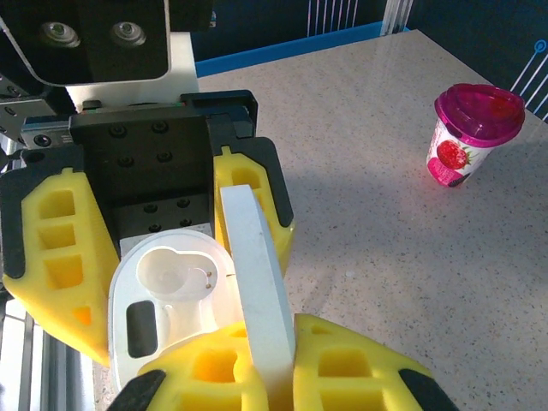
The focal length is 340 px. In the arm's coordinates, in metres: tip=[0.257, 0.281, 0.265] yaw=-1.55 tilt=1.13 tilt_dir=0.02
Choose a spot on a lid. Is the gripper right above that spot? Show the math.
Lid: at (258, 266)
Spot straight below the gripper: (280, 333)
Gap right in the image ≈ -0.005 m
Gap up in the image ≈ 0.004 m
Image right, in the arm's axes = (cos(yaw), sin(yaw)) = (cos(-1.55), sin(-1.55)) = (0.021, -1.000)
Image up, in the arm's axes = (-sin(yaw), cos(yaw)) = (1.000, 0.021)
Move = gap right × image right + gap up × image up = -0.005 × (0.021, -1.000) + 0.004 × (1.000, 0.021) = (0.004, 0.005) m
New position = tip + move = (0.257, 0.281) + (0.004, 0.005) = (0.261, 0.286) m
Length of the move = √(0.004² + 0.005²) = 0.006 m
Lined up (within 0.02 m)? 0.006 < 0.02, so yes
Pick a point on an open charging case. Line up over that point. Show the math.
Open charging case: at (163, 300)
Spot straight below the gripper: (280, 333)
Gap right in the image ≈ -0.035 m
Gap up in the image ≈ 0.010 m
Image right, in the arm's axes = (cos(yaw), sin(yaw)) = (cos(-1.55), sin(-1.55)) = (0.021, -1.000)
Image up, in the arm's axes = (-sin(yaw), cos(yaw)) = (1.000, 0.021)
Move = gap right × image right + gap up × image up = -0.035 × (0.021, -1.000) + 0.010 × (1.000, 0.021) = (0.009, 0.035) m
New position = tip + move = (0.257, 0.281) + (0.009, 0.035) = (0.266, 0.316) m
Length of the move = √(0.009² + 0.035²) = 0.036 m
Already lined up (within 0.02 m)? 0.036 ≥ 0.02, so no
